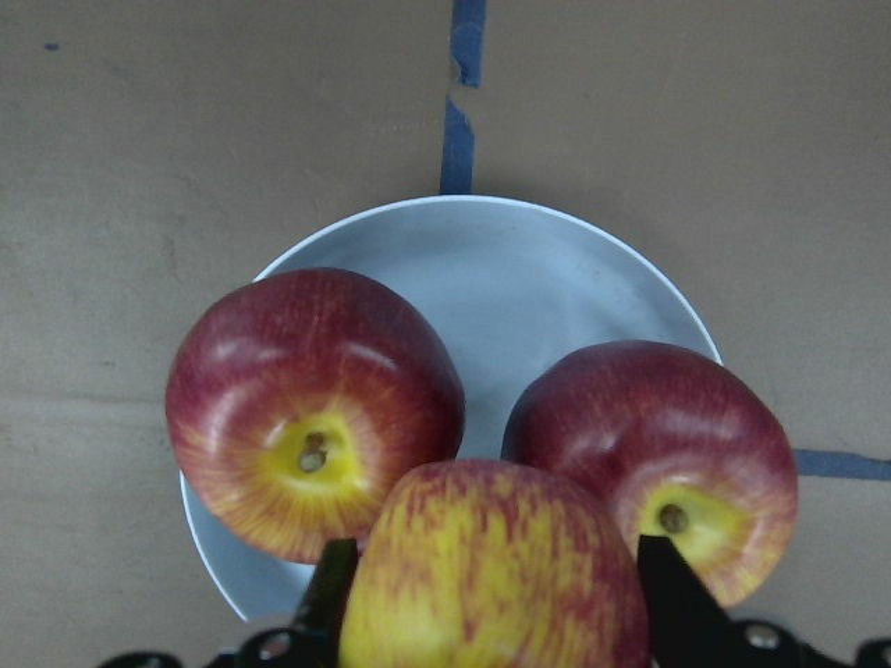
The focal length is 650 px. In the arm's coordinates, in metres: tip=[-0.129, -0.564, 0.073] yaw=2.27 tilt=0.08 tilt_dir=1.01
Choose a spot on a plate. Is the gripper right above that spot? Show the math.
Plate: pixel (521, 284)
Where the gripper would land: (479, 467)
Gap right in the picture ≈ 0.014 m
Gap up in the picture ≈ 0.064 m
Picture right, in the arm's axes = (cos(yaw), sin(yaw)) = (cos(2.27), sin(2.27)) = (-0.644, 0.765)
Picture up, in the arm's axes = (-sin(yaw), cos(yaw)) = (-0.765, -0.644)
Move = gap right * picture right + gap up * picture up = 0.014 * (-0.644, 0.765) + 0.064 * (-0.765, -0.644) = (-0.058, -0.031) m
New position = tip + move = (-0.129, -0.564) + (-0.058, -0.031) = (-0.187, -0.595) m
Length of the move = sqrt((-0.058)^2 + (-0.031)^2) = 0.066 m
Lined up (within 0.02 m)? 0.066 >= 0.02, so no
